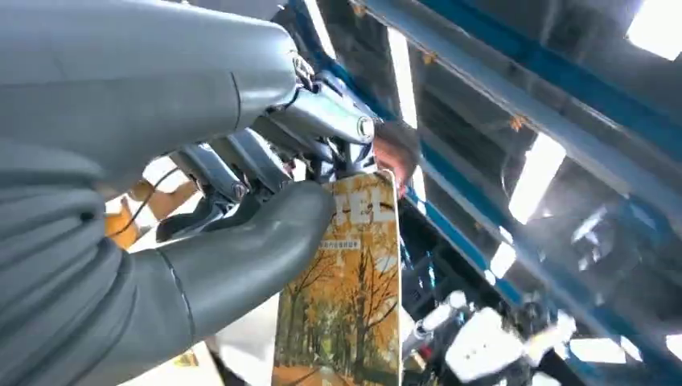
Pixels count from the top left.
Along the camera's viewing axis, the surface at column 466, row 351 is 1.82 m out.
distance from the surface at column 543, row 342 to the surface at column 466, row 351 is roughly 0.37 m
The distance from the camera to the surface at column 543, row 342 is 1.73 m.
